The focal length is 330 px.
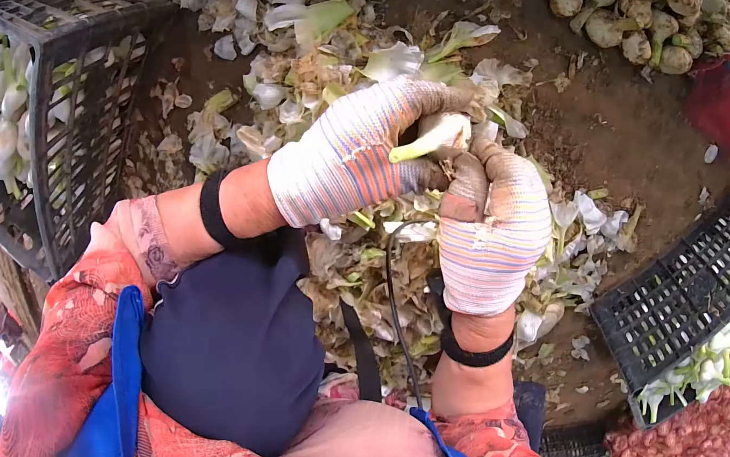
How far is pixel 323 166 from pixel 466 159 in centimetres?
9.7

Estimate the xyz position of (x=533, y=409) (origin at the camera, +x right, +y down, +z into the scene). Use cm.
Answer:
(25.5, 27.9, 40.3)

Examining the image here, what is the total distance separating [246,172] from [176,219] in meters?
0.07

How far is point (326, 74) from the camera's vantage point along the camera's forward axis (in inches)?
13.77

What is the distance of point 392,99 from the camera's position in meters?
0.19

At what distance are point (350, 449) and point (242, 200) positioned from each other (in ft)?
0.64

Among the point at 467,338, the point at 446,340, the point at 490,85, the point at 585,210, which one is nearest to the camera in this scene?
the point at 467,338

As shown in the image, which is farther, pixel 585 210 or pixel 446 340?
pixel 585 210

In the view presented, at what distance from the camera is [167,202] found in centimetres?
24.8

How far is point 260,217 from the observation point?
23.9cm

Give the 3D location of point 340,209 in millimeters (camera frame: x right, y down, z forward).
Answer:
(-17, -13, 234)

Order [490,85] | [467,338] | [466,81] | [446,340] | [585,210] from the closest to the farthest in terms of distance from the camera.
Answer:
[467,338]
[446,340]
[490,85]
[466,81]
[585,210]

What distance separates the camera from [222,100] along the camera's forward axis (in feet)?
1.48

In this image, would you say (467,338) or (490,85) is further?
(490,85)

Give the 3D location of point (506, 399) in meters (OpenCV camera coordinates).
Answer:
(0.147, 0.180, 0.291)

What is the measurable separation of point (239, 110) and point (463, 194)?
0.40 metres

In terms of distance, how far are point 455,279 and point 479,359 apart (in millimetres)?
89

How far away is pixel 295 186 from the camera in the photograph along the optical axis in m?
0.22

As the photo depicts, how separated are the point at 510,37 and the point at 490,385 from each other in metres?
0.42

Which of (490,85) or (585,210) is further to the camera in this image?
(585,210)

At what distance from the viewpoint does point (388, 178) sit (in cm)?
22.3

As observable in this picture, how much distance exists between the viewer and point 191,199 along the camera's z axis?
0.24m

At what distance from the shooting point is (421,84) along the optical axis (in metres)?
0.20
